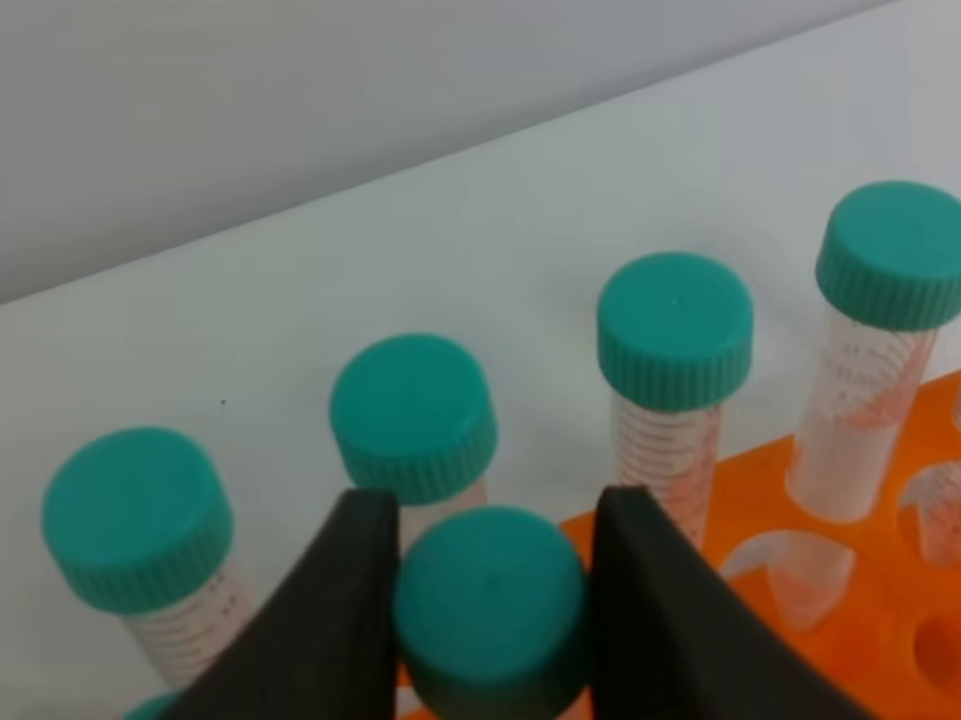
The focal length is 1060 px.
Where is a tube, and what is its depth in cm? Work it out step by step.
Location: (490, 612)
Edge pixels: (394, 613), (586, 613)
Span in pixels = 586 − 394 = 192 px
Real span ≈ 1.9 cm
Distance from the camera = focal length × real span / span in pixels = 1060 × 1.9 / 192 = 10.5 cm
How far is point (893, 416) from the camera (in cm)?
15.2
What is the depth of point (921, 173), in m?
0.363
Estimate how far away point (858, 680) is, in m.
0.167
